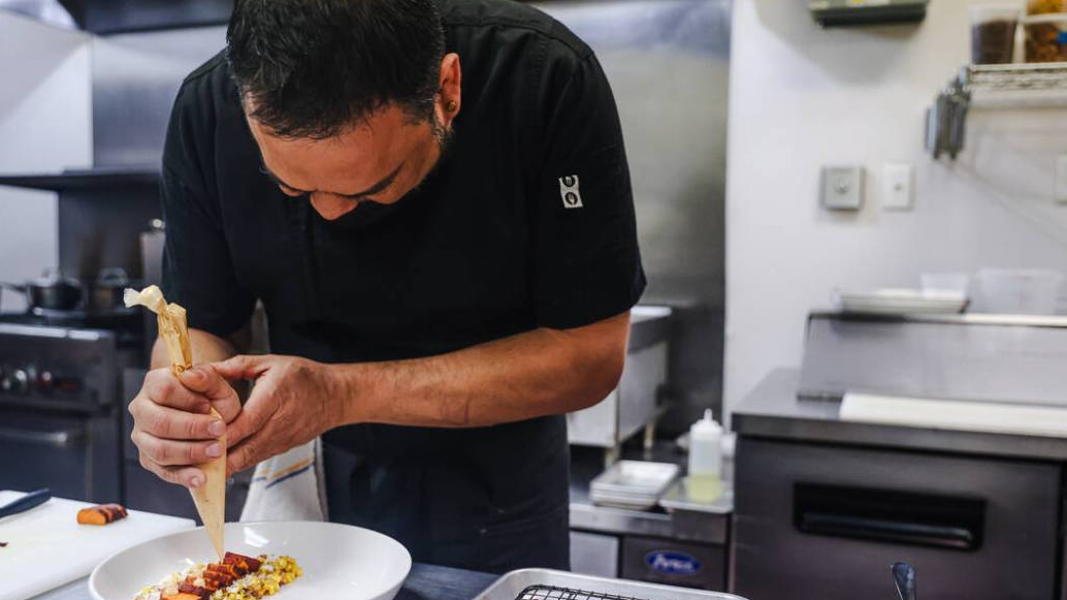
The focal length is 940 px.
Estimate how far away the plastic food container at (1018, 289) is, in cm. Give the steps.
Edge pixels: (970, 290), (1062, 292)
Real size ~ 24.4 cm
Apparent size = sqrt((1062 - 970)**2 + (292 - 290)**2) = 92 px
Depth = focal length * real size / apparent size = 940 * 24.4 / 92 = 249.3 cm
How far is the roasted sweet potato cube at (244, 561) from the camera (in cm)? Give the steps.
Edge pixels: (223, 558), (260, 567)
Real size ~ 4.4 cm
Apparent size = sqrt((260 - 223)**2 + (567 - 558)**2) = 38 px
Depth = focal length * real size / apparent size = 940 * 4.4 / 38 = 108.8 cm
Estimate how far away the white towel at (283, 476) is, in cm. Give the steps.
Edge pixels: (240, 513), (327, 513)
Real size ~ 13.8 cm
Apparent size = 327 - 240 = 87 px
Depth = focal length * real size / apparent size = 940 * 13.8 / 87 = 149.1 cm
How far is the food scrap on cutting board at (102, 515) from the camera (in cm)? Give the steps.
Edge pixels: (75, 518), (127, 512)
Real size ~ 7.4 cm
Apparent size = sqrt((127 - 75)**2 + (518 - 512)**2) = 52 px
Depth = focal length * real size / apparent size = 940 * 7.4 / 52 = 133.8 cm
